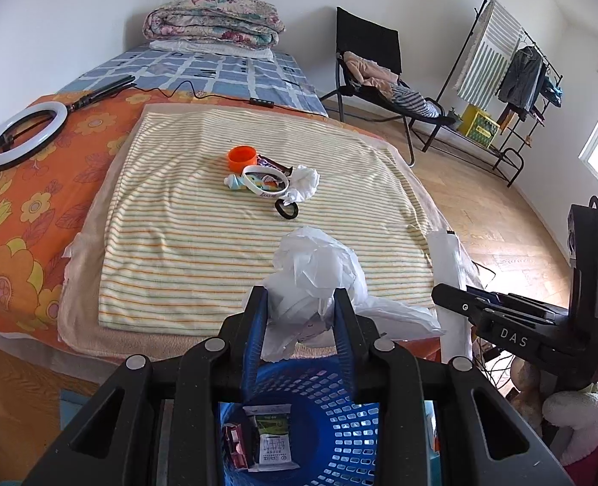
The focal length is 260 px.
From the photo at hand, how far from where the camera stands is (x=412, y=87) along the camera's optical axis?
1.77 meters

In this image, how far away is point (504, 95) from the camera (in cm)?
156.5

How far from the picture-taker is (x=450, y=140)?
83.77 inches

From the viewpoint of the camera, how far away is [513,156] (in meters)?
2.08

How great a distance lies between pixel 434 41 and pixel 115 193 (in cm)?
237.2

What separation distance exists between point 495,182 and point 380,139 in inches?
85.23

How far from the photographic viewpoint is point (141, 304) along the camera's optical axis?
0.765 ft

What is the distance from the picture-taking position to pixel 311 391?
1.374 ft

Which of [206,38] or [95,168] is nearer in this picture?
[95,168]

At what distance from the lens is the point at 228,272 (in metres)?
0.29

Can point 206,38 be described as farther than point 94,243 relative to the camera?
Yes

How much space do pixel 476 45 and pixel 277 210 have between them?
6.898 feet

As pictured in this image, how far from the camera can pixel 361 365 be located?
7.3 centimetres

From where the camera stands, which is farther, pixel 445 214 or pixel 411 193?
pixel 445 214

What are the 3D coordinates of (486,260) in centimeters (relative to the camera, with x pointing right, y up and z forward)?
(95.6, -10.3, 109.4)

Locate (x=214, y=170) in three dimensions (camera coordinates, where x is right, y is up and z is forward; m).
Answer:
(-0.134, 0.114, 0.389)

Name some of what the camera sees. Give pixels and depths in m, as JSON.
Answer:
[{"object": "striped blanket", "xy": [193, 231], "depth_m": 0.308}, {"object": "blue basket", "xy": [339, 450], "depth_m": 0.369}, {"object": "white-and-green packet", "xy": [273, 438], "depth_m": 0.384}, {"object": "crumpled white plastic bag", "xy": [318, 265], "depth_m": 0.125}]

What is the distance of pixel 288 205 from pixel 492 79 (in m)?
2.25
